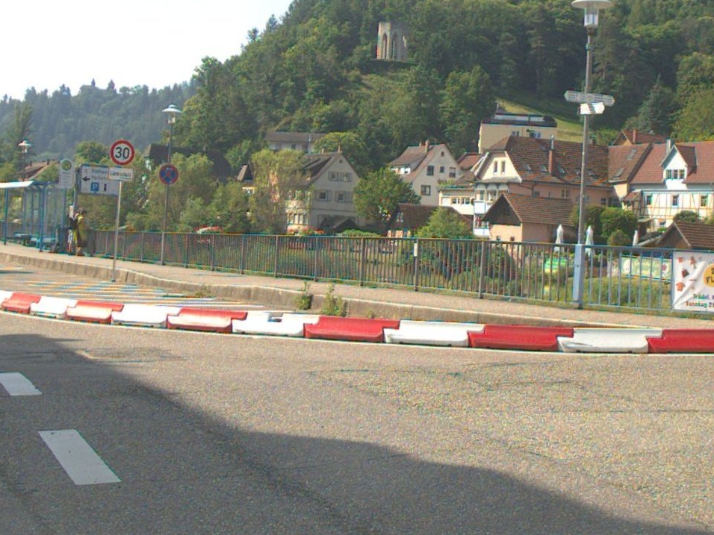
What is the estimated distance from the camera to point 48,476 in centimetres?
657

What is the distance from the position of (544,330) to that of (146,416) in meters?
6.57

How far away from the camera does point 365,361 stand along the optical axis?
1193 centimetres

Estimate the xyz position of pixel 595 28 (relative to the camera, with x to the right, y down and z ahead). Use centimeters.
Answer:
(343, -327, 1722)

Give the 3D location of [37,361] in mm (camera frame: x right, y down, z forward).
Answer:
(-3042, 851, 11513)

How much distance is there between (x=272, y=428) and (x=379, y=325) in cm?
630

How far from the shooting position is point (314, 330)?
47.6ft

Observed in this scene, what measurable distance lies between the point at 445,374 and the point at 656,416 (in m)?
2.54

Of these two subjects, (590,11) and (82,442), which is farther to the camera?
(590,11)

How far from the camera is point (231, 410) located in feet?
28.8

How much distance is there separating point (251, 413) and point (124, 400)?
1112 mm

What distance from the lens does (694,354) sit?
518 inches

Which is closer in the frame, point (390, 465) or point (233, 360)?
point (390, 465)

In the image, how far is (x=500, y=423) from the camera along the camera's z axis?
27.3 feet

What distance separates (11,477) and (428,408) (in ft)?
10.9

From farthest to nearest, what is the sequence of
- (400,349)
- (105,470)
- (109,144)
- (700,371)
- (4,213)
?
1. (4,213)
2. (109,144)
3. (400,349)
4. (700,371)
5. (105,470)

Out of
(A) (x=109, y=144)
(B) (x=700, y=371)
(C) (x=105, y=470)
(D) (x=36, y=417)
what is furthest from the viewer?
(A) (x=109, y=144)

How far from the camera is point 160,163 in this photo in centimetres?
3402

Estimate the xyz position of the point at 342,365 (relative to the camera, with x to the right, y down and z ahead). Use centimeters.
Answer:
(-14, 88, 1140)

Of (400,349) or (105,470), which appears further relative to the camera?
(400,349)

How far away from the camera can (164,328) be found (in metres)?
15.1

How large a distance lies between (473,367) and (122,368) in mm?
3290

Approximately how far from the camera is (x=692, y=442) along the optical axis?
779cm
